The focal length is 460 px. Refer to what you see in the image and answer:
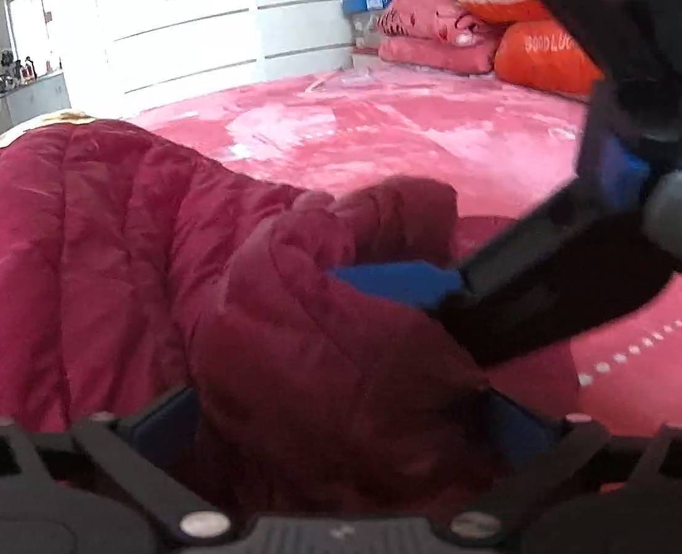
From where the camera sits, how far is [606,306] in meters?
0.114

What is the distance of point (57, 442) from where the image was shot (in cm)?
8.0

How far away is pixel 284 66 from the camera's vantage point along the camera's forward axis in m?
2.319

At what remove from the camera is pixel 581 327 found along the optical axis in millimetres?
120

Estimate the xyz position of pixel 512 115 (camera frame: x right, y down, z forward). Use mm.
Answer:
(315, -296, 765)

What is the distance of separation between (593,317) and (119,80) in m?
2.536

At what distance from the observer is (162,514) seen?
2.43 inches

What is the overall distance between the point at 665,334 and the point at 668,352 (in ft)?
0.065

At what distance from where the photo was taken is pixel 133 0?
1.879m

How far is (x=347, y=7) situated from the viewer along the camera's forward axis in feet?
7.156

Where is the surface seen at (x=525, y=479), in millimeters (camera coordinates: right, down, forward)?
(33, 36, 71)

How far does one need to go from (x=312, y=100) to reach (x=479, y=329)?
979mm

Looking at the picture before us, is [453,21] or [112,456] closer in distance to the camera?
[112,456]

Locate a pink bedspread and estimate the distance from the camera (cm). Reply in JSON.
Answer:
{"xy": [406, 129], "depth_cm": 72.6}

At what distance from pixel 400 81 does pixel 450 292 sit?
3.716ft

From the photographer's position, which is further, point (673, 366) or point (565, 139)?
point (565, 139)

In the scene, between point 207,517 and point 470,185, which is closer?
point 207,517

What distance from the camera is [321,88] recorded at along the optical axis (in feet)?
3.802

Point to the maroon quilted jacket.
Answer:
(111, 245)
